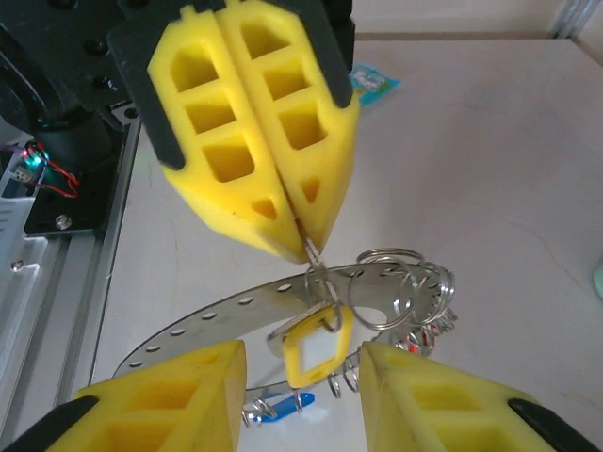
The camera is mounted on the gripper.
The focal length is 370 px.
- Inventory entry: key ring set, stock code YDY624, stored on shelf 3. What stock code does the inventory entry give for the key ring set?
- The stock code for the key ring set is YDY624.
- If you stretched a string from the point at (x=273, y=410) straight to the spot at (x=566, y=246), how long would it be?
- about 32.1 centimetres
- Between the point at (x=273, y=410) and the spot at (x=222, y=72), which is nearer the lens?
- the spot at (x=222, y=72)
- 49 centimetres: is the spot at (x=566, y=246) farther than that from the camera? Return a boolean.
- false
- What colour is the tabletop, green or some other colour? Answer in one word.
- White
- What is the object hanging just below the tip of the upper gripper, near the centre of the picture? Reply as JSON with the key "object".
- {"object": "yellow key tag"}
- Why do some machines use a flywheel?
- A flywheel stores rotational energy and helps keep a machine's speed steady.
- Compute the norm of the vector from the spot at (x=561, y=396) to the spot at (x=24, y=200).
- about 50.1 centimetres
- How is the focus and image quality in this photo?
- The image is slightly soft and a bit grainy, but the main objects are easy to make out.
